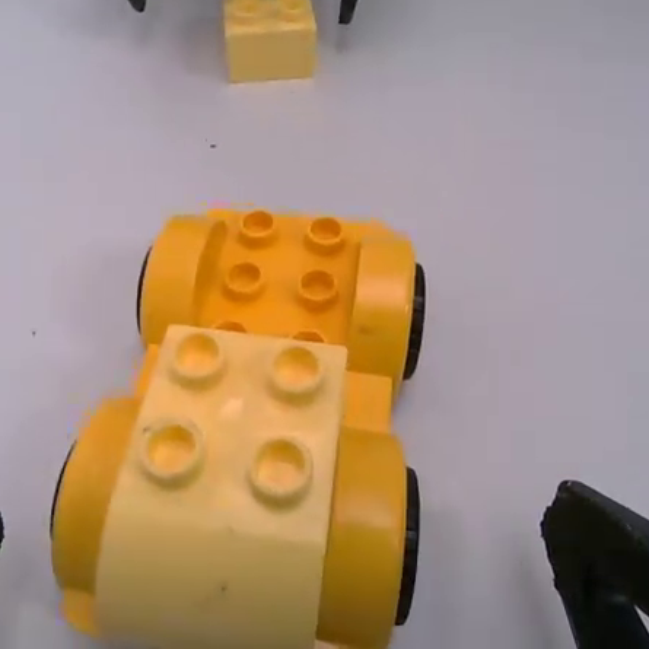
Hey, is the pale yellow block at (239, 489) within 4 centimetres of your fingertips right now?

Yep.

